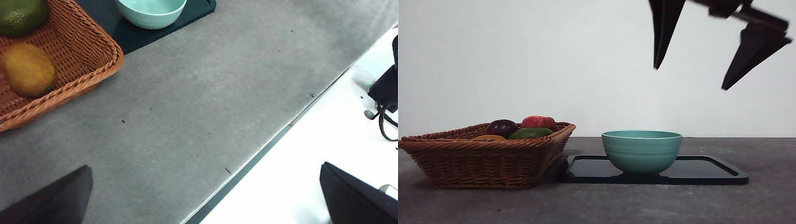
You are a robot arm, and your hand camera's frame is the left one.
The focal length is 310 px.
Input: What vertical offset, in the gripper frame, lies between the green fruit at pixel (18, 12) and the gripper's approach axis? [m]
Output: 0.033 up
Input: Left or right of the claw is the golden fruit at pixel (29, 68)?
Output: left
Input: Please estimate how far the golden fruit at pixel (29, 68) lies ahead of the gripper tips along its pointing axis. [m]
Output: 0.255
